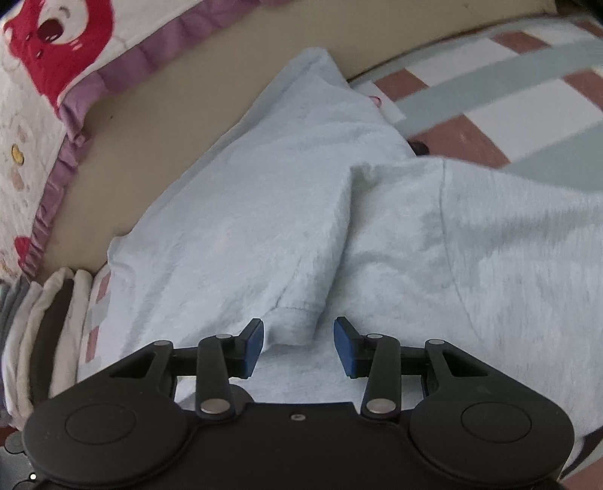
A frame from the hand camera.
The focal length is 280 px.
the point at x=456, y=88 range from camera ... 19 cm
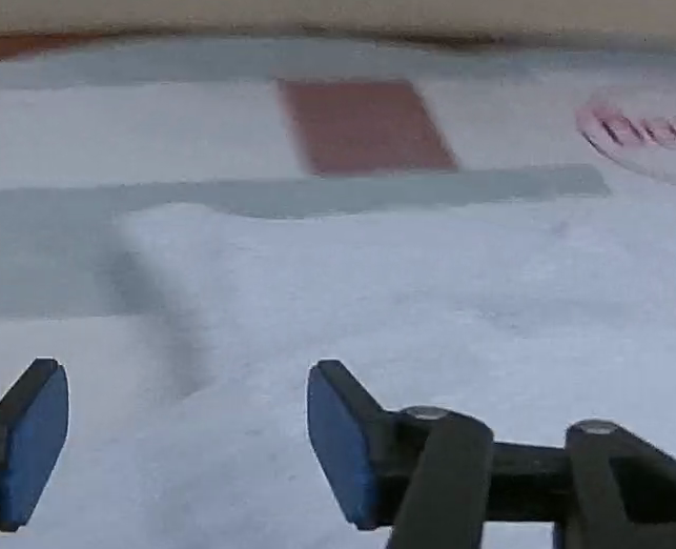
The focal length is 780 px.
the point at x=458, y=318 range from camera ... 25 cm
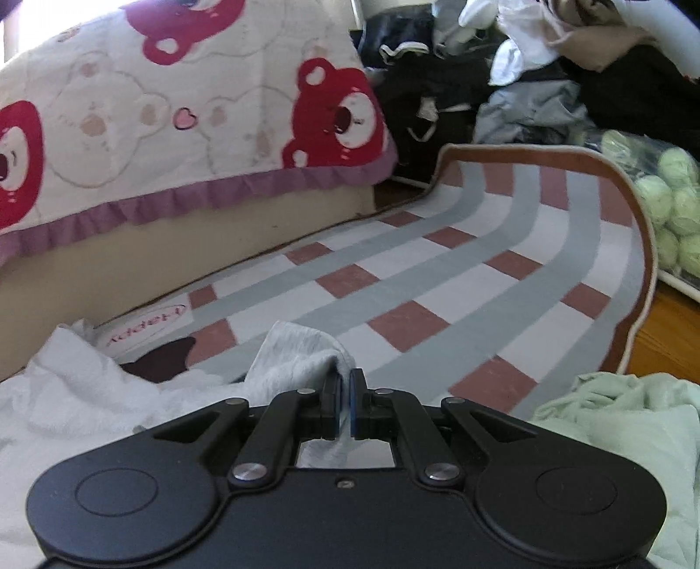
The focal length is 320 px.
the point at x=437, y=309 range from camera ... 35 cm
